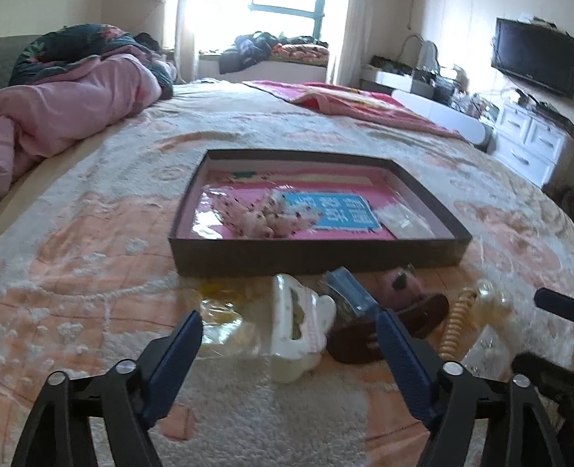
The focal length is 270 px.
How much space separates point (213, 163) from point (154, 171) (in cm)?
10.6

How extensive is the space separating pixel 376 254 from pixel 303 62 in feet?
9.587

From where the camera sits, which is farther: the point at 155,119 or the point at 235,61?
the point at 235,61

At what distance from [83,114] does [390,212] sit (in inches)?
28.21

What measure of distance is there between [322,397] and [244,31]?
134.53 inches

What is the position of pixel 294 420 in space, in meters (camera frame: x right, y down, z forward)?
(0.004, 0.106, 0.125)

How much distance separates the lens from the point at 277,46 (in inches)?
93.00

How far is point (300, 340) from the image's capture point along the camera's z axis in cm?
14.4

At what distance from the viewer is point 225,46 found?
2386mm

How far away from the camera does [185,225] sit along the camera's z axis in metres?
0.246

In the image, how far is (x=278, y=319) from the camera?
157 millimetres

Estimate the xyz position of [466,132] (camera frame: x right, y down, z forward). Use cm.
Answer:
(129.1, -75.0, 151.6)

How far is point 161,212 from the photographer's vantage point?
29.7 cm

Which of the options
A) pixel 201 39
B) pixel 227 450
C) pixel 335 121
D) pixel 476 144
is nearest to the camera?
pixel 227 450

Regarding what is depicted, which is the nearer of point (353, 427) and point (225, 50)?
point (353, 427)

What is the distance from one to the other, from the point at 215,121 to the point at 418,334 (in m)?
0.658

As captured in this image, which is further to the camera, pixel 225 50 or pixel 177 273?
pixel 225 50

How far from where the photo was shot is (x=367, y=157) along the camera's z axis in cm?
41.4

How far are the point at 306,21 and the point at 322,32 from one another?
0.862 ft

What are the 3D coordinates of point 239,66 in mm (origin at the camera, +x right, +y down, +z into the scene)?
(-483, -1709, 2315)

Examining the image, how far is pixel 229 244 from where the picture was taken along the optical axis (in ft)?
0.658

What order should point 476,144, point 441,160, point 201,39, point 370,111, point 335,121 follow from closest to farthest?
1. point 441,160
2. point 335,121
3. point 370,111
4. point 476,144
5. point 201,39

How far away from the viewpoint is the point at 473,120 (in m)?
1.432
